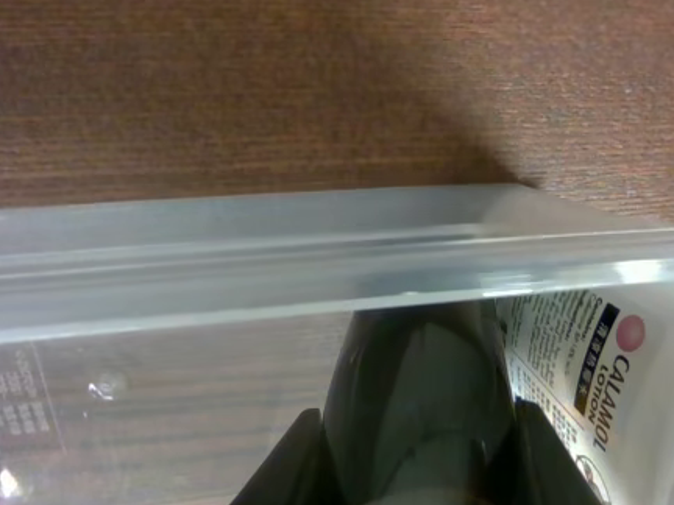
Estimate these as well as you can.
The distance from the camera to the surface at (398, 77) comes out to 0.150 metres.
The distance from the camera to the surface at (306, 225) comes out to 0.162 metres.
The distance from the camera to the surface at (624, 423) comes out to 0.084 metres.
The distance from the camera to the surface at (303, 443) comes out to 0.078 metres.
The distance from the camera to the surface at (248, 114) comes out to 0.151 metres.
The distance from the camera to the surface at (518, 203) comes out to 0.157 metres.
